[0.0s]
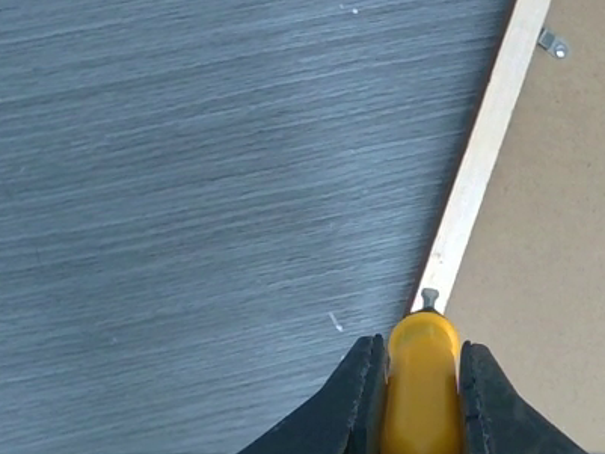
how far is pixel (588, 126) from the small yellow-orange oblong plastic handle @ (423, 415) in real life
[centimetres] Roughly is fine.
about 23 cm
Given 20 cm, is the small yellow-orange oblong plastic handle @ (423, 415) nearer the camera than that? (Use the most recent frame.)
yes
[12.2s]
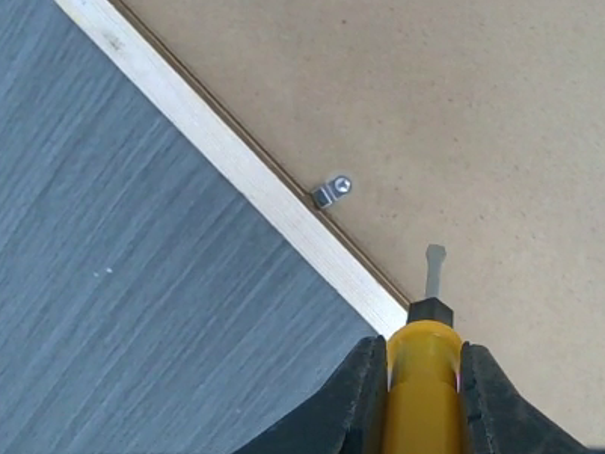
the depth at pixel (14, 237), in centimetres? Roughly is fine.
about 31 cm
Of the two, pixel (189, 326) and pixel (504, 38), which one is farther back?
pixel (189, 326)
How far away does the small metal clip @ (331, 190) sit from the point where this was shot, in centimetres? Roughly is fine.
about 26 cm
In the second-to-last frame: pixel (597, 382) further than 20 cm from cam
yes
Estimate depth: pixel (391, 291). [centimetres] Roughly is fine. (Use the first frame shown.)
about 31 cm
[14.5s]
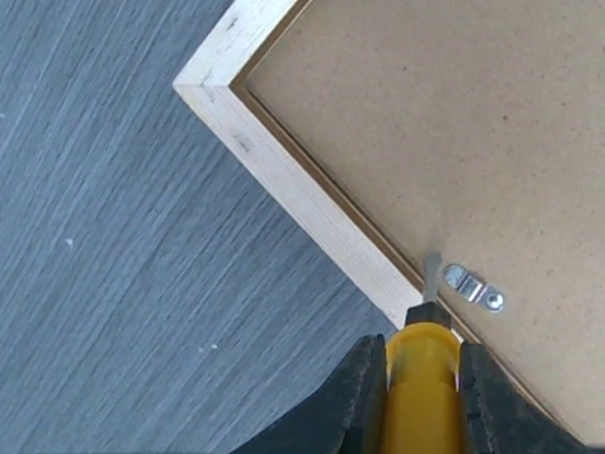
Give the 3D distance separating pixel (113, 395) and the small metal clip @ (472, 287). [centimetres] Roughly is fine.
about 17 cm
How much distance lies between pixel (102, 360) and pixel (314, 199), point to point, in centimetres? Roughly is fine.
about 13 cm
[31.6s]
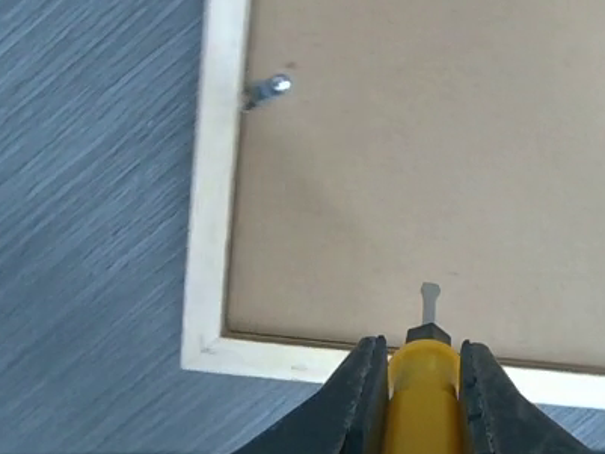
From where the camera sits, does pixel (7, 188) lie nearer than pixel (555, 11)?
no
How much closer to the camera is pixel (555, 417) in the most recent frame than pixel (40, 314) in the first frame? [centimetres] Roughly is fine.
5 cm
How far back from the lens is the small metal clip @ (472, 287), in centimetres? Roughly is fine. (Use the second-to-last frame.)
about 21 cm
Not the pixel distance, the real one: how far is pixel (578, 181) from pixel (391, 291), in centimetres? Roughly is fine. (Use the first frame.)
about 10 cm
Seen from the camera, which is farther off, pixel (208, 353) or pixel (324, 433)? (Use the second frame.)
pixel (208, 353)
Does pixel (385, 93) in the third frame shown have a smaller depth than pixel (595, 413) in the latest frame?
yes
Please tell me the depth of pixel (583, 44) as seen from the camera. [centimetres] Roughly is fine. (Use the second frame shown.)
about 22 cm
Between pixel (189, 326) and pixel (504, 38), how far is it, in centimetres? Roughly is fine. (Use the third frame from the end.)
about 18 cm
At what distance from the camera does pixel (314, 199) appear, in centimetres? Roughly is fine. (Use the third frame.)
about 23 cm
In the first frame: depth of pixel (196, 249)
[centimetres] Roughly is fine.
about 31 cm
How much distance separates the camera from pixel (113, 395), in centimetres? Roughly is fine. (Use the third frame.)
about 30 cm
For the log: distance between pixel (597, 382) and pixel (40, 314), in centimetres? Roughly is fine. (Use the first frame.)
about 26 cm
